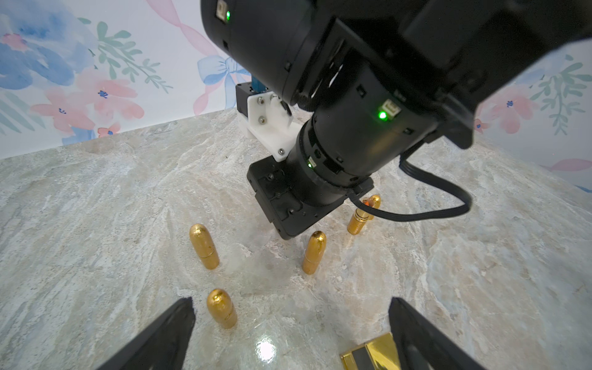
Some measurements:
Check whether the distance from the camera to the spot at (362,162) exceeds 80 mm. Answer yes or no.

Yes

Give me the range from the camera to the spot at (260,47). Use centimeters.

I'd estimate 9.5 cm.

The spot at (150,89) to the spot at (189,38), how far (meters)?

0.119 m

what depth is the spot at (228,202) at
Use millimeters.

I'd estimate 315 mm.

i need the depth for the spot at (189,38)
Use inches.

About 15.2 in from the camera.

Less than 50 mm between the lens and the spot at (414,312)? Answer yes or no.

No

